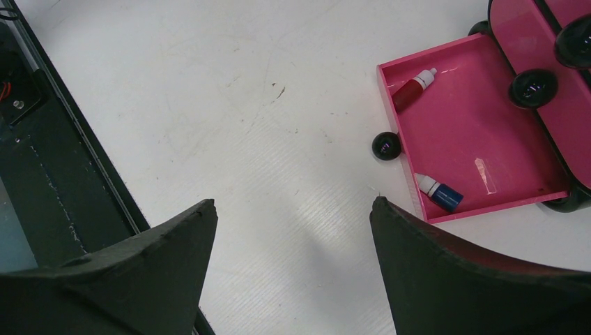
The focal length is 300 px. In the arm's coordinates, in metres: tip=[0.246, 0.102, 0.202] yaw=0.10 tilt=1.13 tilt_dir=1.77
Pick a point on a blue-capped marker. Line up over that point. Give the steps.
Blue-capped marker: at (440, 192)
Where the gripper would land: (329, 227)
Error right in the picture ≈ 0.111 m
Error up in the picture ≈ 0.030 m
Picture right, in the arm's axes = (cos(yaw), sin(yaw)) = (cos(0.10), sin(0.10)) = (0.995, 0.100)
Picture up, in the arm's axes = (-sin(yaw), cos(yaw)) = (-0.100, 0.995)
Move = error right × picture right + error up × picture up = 0.111 × (0.995, 0.100) + 0.030 × (-0.100, 0.995) = (0.107, 0.041) m
New position = tip + move = (0.246, 0.102) + (0.107, 0.041) = (0.353, 0.143) m
Length of the move = √(0.107² + 0.041²) = 0.115 m
Already lined up (within 0.02 m)? 0.115 ≥ 0.02, so no
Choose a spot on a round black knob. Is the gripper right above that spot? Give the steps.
Round black knob: at (534, 85)
Where the gripper would land: (329, 227)
Error right in the picture ≈ 0.167 m
Error up in the picture ≈ 0.097 m
Picture right, in the arm's axes = (cos(yaw), sin(yaw)) = (cos(0.10), sin(0.10)) = (0.995, 0.100)
Picture up, in the arm's axes = (-sin(yaw), cos(yaw)) = (-0.100, 0.995)
Move = error right × picture right + error up × picture up = 0.167 × (0.995, 0.100) + 0.097 × (-0.100, 0.995) = (0.156, 0.113) m
New position = tip + move = (0.246, 0.102) + (0.156, 0.113) = (0.402, 0.215) m
Length of the move = √(0.156² + 0.113²) = 0.193 m
Lined up (within 0.02 m)? 0.193 ≥ 0.02, so no
